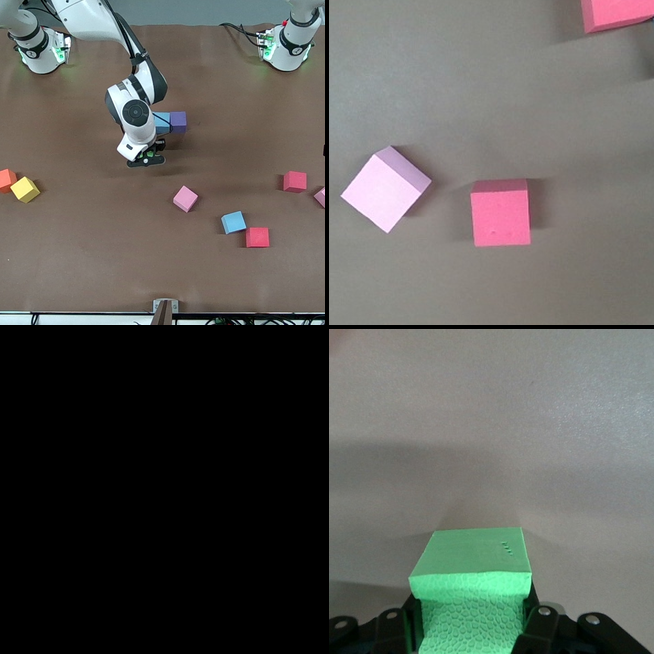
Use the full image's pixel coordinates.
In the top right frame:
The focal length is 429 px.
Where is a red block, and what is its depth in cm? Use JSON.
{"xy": [501, 214], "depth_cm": 44.9}
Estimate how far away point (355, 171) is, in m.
0.51
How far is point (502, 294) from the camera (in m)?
0.54
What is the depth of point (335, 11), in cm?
45.7
